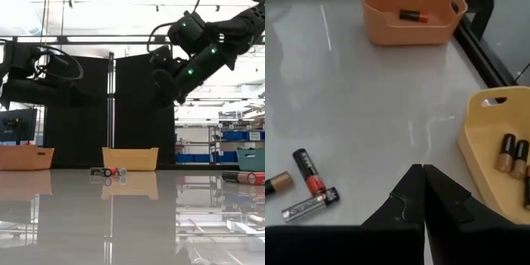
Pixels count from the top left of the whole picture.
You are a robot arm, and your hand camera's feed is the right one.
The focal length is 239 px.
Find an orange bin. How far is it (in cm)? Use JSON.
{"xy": [380, 26], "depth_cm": 33.6}
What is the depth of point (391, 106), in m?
0.30
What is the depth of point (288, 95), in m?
0.29
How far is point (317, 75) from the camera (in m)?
0.32
